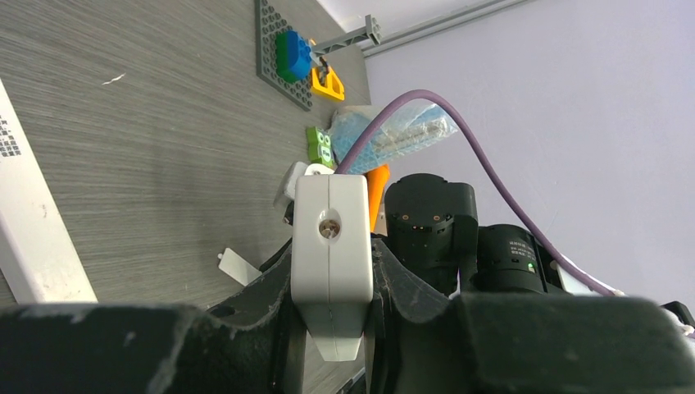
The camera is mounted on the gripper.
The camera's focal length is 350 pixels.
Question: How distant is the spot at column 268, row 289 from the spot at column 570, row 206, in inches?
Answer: Approx. 33.5in

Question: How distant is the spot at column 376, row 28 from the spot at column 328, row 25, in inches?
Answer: Approx. 10.7in

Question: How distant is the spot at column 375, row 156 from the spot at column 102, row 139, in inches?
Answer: Approx. 17.5in

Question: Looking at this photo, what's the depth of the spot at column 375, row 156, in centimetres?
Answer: Approx. 64.6cm

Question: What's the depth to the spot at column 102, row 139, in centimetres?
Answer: Approx. 27.2cm

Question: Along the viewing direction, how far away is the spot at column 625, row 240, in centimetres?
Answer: Approx. 72.5cm

